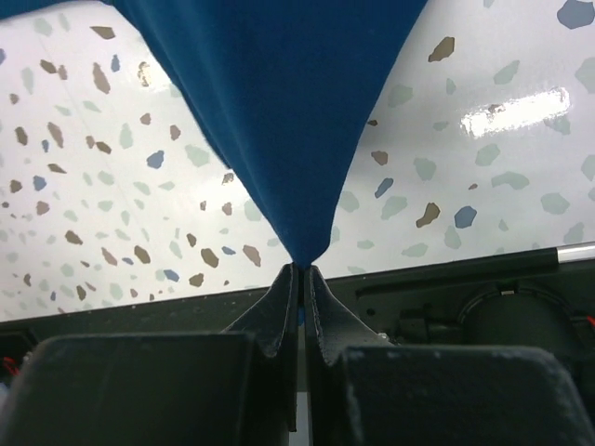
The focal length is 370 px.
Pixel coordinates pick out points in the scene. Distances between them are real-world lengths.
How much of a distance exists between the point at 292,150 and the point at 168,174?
0.492 feet

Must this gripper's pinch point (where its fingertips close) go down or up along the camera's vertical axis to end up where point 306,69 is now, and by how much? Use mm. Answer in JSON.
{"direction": "up", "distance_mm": 92}

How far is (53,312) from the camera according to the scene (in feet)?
1.35

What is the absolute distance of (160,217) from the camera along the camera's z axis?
0.30 meters

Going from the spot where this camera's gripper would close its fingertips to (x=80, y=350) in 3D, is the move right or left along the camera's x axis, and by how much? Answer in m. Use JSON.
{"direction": "left", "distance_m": 0.019}

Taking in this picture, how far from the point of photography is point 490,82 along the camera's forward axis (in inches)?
7.56

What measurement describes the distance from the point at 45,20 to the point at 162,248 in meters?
0.18

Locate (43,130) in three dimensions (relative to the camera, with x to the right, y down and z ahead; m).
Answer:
(-0.214, -0.080, 0.295)

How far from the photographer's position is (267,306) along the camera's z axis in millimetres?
98

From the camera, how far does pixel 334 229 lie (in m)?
0.26

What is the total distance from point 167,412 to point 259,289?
277mm

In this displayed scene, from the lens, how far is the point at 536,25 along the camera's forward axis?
176mm

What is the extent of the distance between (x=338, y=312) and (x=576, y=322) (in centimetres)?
21.8

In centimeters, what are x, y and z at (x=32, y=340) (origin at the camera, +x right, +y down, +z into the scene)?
(-33.3, 13.7, 44.1)

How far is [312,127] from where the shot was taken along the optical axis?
17.0 cm

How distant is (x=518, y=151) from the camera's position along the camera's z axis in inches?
7.99

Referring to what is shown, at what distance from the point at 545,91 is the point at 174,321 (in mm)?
339

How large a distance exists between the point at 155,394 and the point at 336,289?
0.832 feet

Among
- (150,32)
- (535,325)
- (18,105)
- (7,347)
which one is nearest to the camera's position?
(535,325)

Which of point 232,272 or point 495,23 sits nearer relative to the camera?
point 495,23

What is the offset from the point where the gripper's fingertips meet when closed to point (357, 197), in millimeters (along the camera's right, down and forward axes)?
(36, -39, 94)

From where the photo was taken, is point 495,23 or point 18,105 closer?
point 495,23

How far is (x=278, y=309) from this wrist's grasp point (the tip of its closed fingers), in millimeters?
55

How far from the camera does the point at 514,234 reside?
0.22 meters

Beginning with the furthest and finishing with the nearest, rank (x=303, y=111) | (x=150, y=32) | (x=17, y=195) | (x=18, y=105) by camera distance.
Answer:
(x=17, y=195) > (x=18, y=105) > (x=150, y=32) > (x=303, y=111)

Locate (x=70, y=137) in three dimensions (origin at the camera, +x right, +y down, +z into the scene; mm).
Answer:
(-189, -73, 291)
